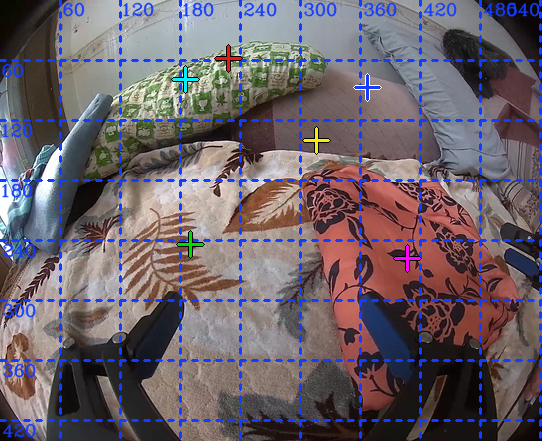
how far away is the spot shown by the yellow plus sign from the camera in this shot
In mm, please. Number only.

440

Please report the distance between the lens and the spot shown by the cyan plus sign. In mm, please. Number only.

304

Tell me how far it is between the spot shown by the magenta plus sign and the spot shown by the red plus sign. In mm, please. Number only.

466

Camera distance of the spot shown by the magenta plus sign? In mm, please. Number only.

163

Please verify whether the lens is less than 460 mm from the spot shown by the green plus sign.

yes

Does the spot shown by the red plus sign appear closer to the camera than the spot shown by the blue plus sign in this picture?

yes

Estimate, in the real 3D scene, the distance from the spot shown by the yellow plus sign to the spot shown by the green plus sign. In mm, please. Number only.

366

